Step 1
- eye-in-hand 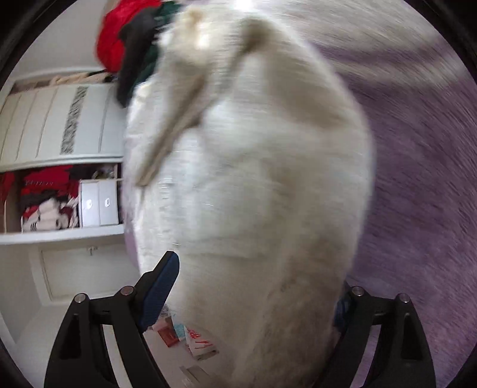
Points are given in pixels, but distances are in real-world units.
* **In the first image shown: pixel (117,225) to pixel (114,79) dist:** 1.84 meters
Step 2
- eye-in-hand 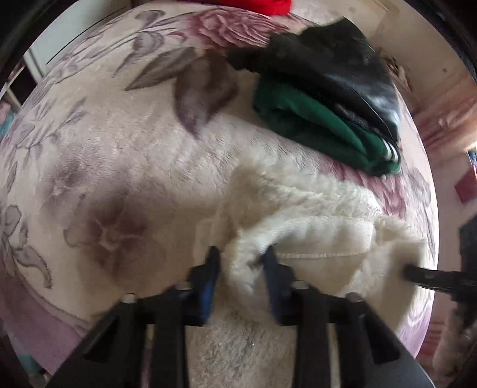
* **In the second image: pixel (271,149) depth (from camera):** 0.33 meters
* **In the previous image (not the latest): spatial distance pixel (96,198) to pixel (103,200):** 0.09 meters
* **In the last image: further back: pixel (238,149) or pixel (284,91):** Pixel (238,149)
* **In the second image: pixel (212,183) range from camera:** 0.28 meters
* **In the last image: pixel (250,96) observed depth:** 0.35 meters
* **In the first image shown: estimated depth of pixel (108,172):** 1.57 meters
